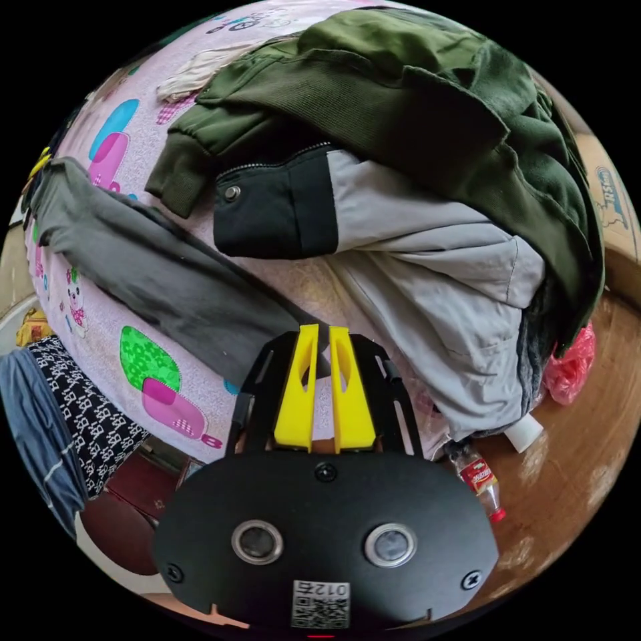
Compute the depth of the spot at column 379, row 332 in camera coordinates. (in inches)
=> 8 inches
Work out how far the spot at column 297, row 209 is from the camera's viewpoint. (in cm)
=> 12 centimeters
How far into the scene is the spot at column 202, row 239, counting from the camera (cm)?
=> 18 centimeters
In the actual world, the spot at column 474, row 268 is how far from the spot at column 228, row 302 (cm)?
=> 26 centimeters
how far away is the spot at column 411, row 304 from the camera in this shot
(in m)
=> 0.18 meters
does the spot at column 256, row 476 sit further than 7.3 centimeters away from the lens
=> No
